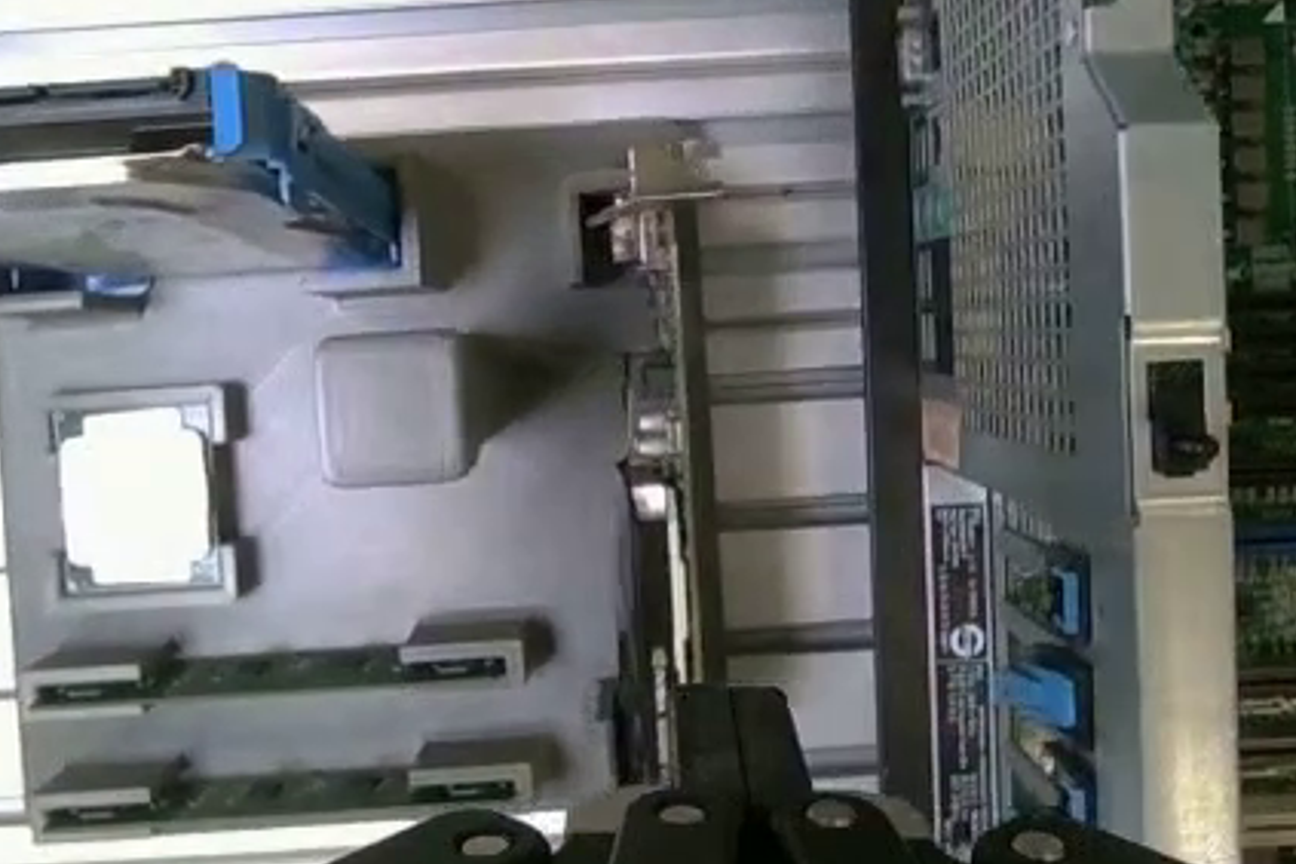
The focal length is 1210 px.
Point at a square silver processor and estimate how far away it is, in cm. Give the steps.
Position in the image: (139, 454)
Endpoints: (136, 392), (152, 600)
Size in the image = √((152 - 136)² + (600 - 392)²) = 209 px
True size ≈ 6.2 cm
Distance = focal length × true size / size in the image = 1210 × 6.2 / 209 = 35.9 cm
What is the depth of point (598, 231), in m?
0.333
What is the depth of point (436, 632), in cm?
35.7
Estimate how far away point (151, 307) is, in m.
0.365
